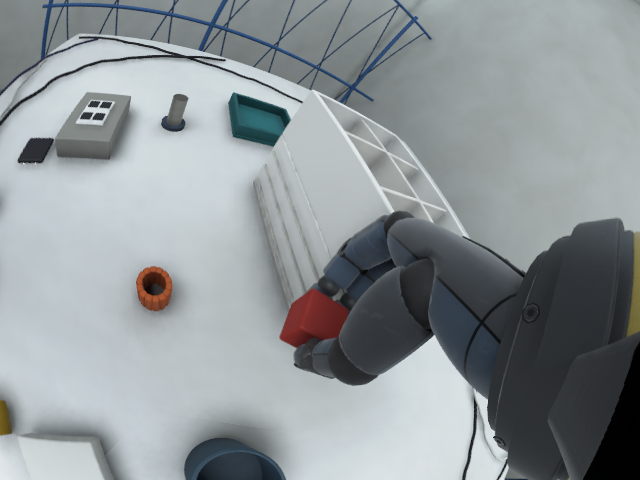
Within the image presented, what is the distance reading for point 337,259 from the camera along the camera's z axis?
14.5 cm

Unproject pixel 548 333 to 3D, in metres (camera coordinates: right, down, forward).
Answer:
(0.036, 0.015, 0.025)

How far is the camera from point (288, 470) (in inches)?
5.95

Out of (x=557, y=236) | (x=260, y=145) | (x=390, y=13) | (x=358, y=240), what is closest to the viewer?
(x=358, y=240)

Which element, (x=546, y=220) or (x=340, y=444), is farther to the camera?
(x=546, y=220)

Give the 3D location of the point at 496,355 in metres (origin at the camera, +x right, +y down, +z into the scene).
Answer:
(0.038, 0.025, 0.038)

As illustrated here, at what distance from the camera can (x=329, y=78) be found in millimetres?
1794

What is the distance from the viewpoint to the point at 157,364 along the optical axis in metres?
0.151

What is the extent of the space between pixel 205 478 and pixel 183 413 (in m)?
0.060

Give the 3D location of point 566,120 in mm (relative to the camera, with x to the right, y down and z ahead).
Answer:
(1240, -601, 659)

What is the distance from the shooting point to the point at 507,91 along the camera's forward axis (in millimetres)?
894

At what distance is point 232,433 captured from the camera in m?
0.151

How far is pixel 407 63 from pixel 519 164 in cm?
110.1

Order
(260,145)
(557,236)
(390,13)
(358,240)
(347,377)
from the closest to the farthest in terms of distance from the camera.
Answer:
(347,377), (358,240), (260,145), (557,236), (390,13)

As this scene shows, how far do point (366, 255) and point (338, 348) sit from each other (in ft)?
0.193

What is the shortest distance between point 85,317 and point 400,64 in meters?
2.070

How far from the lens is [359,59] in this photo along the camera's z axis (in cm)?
168.2

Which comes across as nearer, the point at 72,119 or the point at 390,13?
the point at 72,119

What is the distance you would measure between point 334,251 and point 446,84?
1.614 meters

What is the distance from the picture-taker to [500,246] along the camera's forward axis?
1008 mm

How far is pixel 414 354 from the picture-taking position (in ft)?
1.093

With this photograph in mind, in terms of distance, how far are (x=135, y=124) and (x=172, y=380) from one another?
339 mm

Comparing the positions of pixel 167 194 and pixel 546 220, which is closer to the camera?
pixel 167 194
